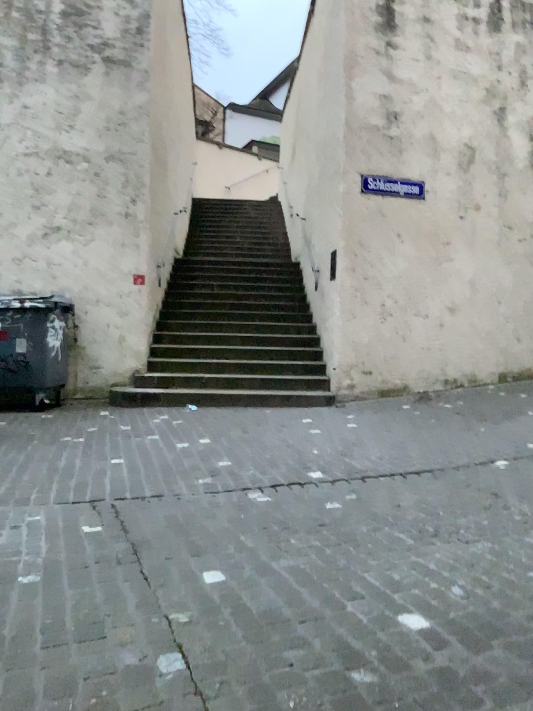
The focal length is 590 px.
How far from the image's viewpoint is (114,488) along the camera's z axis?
3.95 meters

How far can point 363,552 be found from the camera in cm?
283

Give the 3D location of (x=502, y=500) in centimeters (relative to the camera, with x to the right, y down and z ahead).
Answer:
(150, 96, 375)

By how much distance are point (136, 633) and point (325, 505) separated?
6.15 ft

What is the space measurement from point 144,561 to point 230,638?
814 millimetres

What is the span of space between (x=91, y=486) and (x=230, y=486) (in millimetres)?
940

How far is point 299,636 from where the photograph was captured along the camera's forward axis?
6.57 feet

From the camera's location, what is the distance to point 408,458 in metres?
4.96

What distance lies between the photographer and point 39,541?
2.92m

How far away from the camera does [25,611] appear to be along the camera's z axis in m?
2.15

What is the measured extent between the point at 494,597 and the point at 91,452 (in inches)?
138

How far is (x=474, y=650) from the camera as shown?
195cm

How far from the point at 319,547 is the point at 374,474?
5.49 ft

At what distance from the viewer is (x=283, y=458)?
4961 mm

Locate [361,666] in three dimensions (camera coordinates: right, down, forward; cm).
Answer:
(30, 99, 183)

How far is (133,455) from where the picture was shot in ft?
16.1

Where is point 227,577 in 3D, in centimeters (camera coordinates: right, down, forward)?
(-16, 97, 249)
